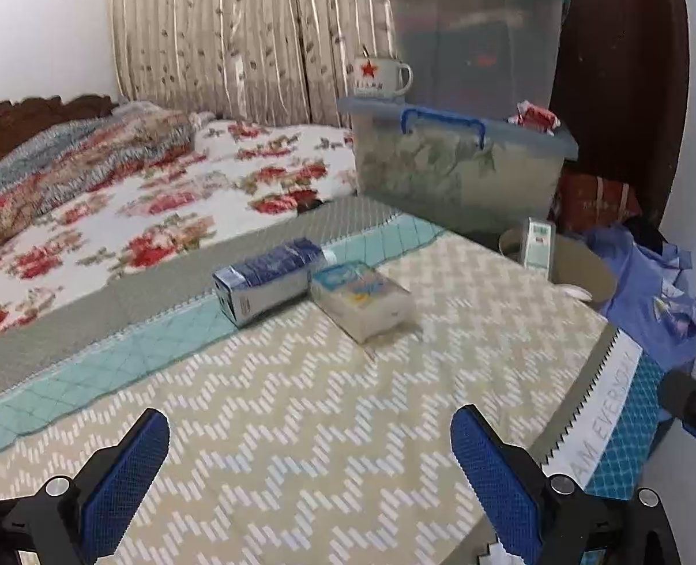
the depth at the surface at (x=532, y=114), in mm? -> 494 mm
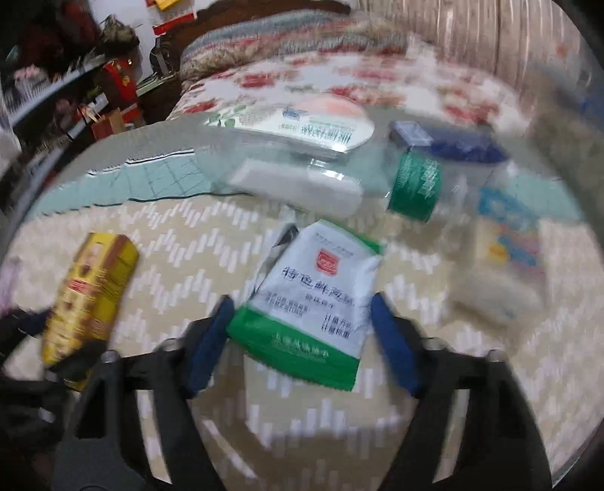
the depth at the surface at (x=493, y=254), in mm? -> 94 mm
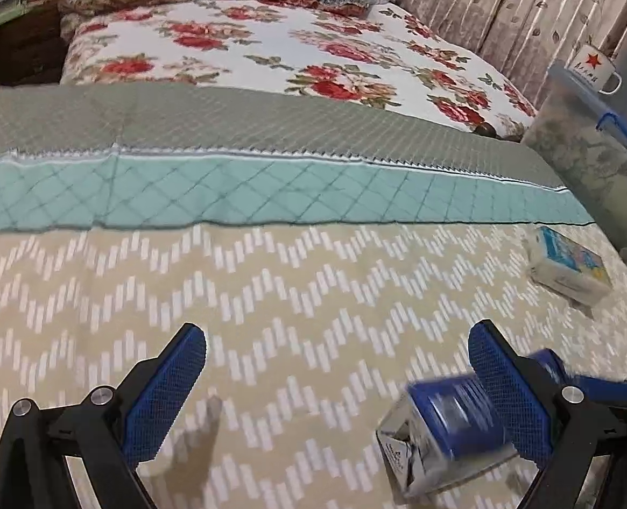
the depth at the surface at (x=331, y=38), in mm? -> 838 mm
